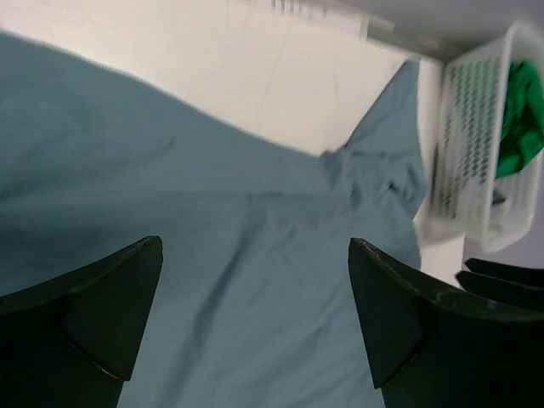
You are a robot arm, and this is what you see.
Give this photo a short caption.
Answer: Gripper above blue-grey fabric beside a white basket
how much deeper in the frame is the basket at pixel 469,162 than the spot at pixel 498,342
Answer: 471 mm
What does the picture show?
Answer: It shows a gripper's dark fingers over a blue-grey cloth laid on a pale surface, with a white basket off to the right.
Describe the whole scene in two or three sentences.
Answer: A blue-grey piece of fabric is spread over a pale surface, with a few folds and creases in it. At the right is a white perforated basket with something green and cloth-like inside. Two dark gripper fingers reach in from the bottom corners.
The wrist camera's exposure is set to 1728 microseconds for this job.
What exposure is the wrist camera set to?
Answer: 1728 microseconds
